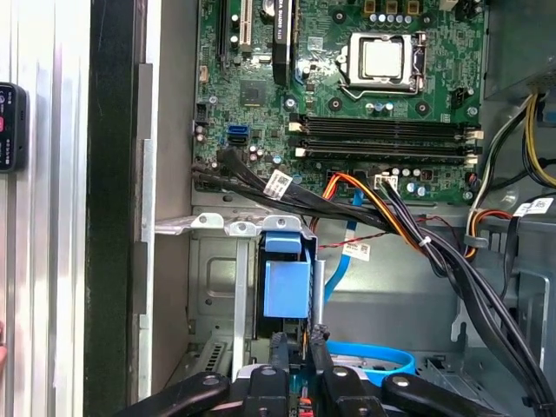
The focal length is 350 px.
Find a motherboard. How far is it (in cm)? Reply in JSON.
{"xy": [317, 87], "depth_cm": 29.3}
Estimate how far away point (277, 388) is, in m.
0.100
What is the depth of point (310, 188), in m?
0.295
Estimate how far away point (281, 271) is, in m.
0.159
